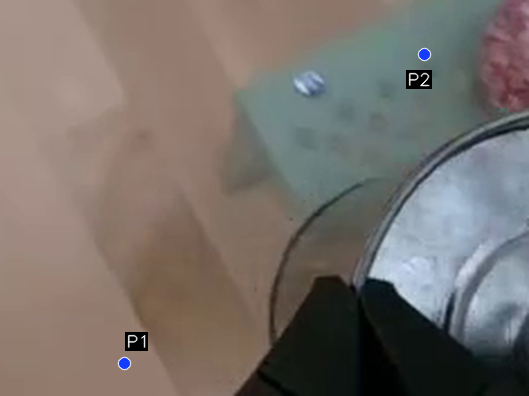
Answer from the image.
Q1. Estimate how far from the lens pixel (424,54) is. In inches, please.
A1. 9.4

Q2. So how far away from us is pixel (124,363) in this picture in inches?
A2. 13.7

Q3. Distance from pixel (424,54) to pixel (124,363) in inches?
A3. 8.0

